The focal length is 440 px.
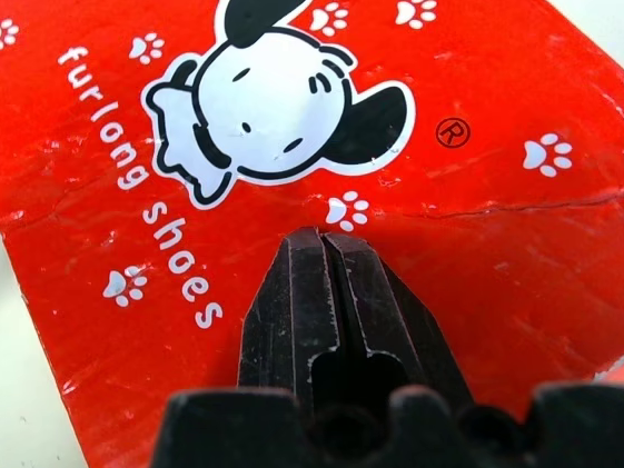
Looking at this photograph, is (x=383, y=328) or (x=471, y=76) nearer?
(x=383, y=328)

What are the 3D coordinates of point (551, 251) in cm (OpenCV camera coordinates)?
(5.3, 0.4, 10.1)

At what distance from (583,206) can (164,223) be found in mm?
103

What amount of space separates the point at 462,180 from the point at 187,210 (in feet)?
0.233

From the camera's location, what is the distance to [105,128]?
13.2cm

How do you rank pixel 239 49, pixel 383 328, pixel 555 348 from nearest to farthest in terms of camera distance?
1. pixel 383 328
2. pixel 555 348
3. pixel 239 49

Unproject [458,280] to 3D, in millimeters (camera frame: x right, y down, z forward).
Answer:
(33, 11, 102)

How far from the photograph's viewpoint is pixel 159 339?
0.351ft

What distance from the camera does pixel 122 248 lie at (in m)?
0.117

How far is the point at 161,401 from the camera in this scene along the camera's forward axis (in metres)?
0.101

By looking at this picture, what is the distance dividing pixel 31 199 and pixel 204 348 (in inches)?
2.86

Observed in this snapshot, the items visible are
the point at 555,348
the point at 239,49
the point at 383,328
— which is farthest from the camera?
the point at 239,49

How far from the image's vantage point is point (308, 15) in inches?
5.23

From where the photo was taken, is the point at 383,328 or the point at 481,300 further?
the point at 481,300

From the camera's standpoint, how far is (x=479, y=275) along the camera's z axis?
10.1 cm

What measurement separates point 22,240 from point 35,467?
0.227ft

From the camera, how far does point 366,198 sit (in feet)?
0.368

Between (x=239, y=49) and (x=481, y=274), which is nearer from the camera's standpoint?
(x=481, y=274)

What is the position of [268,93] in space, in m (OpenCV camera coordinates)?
(-0.013, -0.041, 0.128)

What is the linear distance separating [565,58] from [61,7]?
16.4 cm

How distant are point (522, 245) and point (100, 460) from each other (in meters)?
0.107

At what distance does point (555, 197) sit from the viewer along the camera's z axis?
0.104 metres

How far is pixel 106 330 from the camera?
0.360 feet
